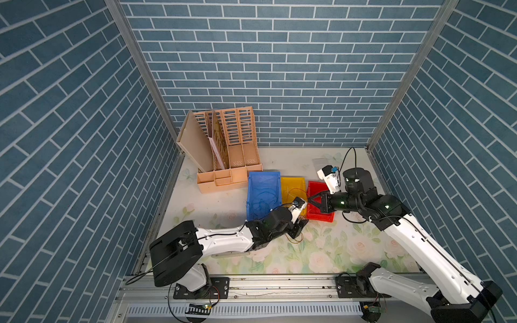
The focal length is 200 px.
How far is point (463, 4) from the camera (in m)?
0.704
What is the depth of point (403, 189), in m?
0.981
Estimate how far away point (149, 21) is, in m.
0.760
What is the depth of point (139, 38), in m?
0.805
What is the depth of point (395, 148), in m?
1.037
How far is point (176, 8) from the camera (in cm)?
73.3
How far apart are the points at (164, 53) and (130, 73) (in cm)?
16.1
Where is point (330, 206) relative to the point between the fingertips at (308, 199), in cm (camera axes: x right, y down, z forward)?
5.0, 0.7, -9.1
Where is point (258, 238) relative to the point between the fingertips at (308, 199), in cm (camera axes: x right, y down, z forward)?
-17.2, 10.1, -10.7
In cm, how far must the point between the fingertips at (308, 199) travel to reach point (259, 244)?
23.2
